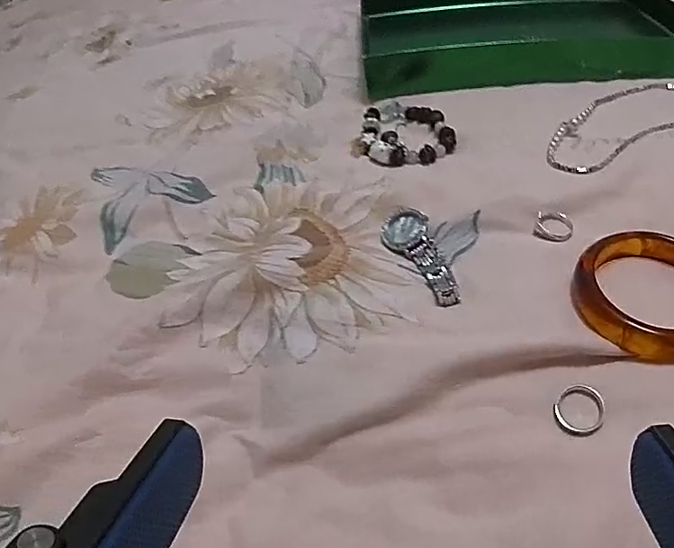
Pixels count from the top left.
> The watch at (x=423, y=255) and the empty green tray at (x=585, y=61): which of them is farther from the lens?
empty green tray
> what's the real distance the watch at (x=423, y=255) to the empty green tray at (x=585, y=61)
Measure in cm.
22.1
> Length of the straight line joining the spot at (x=270, y=484) and the spot at (x=606, y=504), in cm?
11.9
